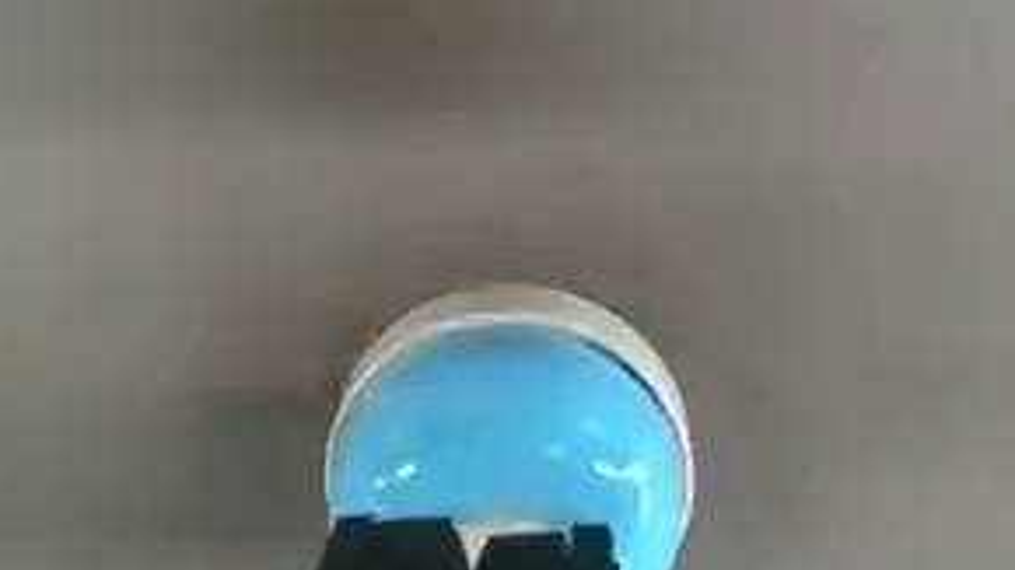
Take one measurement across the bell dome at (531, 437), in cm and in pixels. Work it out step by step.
True size ≈ 5.9 cm
Edges: (358, 373), (692, 498)
Size in the image = √((692 − 358)² + (498 − 373)²) = 357 px
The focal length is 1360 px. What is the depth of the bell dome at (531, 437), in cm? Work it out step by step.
Distance = focal length × true size / size in the image = 1360 × 5.9 / 357 = 22.5 cm
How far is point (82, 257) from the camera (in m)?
0.228
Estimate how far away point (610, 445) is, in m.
0.210
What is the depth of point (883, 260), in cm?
23.0
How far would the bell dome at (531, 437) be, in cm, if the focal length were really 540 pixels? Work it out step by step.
Distance = focal length × true size / size in the image = 540 × 5.9 / 357 = 8.9 cm
